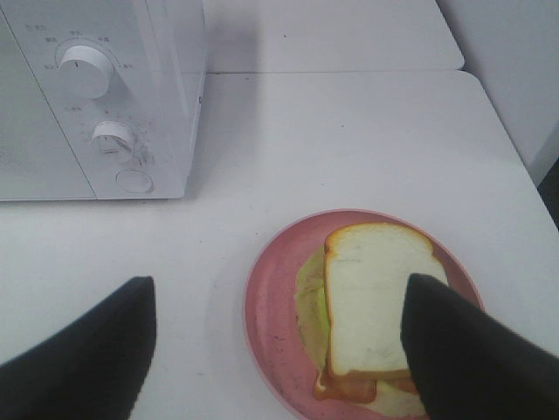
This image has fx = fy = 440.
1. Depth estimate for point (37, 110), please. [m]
Roughly 0.373 m.
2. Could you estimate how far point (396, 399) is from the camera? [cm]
Roughly 33.5 cm.
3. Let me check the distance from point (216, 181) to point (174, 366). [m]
Roughly 0.207 m.
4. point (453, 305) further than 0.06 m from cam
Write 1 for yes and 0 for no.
1
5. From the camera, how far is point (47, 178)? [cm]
Roughly 44.1 cm.
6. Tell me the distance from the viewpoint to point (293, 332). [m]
Roughly 0.392 m.
